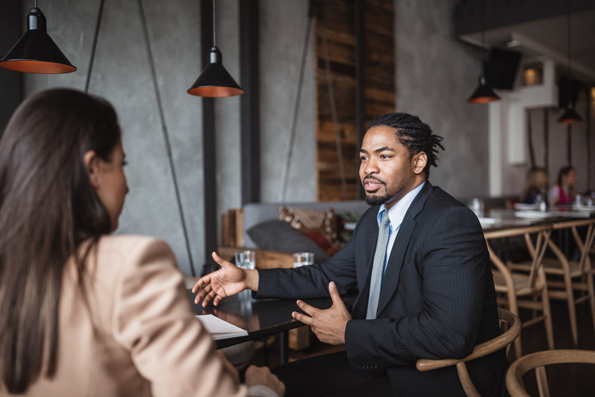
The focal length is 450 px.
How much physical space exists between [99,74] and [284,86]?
6.23ft

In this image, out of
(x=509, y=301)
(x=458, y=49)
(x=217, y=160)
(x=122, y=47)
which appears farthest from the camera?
(x=458, y=49)

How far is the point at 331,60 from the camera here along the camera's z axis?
16.8 ft

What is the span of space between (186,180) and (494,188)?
20.6ft

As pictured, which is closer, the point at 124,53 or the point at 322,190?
the point at 124,53

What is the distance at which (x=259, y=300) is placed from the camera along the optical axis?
1683 millimetres

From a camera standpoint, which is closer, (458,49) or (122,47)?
(122,47)

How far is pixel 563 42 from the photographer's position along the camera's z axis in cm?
782

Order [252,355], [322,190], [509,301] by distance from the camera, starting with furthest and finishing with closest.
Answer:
[322,190]
[509,301]
[252,355]

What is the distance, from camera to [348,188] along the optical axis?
534cm

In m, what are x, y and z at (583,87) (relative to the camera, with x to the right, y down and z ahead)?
(6.85, -2.66, 10.84)

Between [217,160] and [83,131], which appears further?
[217,160]

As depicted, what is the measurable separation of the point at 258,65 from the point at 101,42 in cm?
145

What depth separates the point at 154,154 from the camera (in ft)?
12.2

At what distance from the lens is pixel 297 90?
15.8 ft

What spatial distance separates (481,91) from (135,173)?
3.93 metres

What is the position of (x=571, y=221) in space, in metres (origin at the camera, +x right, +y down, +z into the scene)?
(2.16, 0.18, 3.56)

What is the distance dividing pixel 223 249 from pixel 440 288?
280 cm

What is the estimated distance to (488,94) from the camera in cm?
518

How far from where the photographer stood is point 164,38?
378 centimetres

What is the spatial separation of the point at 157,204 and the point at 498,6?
5.98 meters

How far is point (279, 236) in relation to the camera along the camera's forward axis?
375cm

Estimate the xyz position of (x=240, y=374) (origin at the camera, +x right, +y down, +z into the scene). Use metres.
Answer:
(-0.33, 1.00, 2.57)
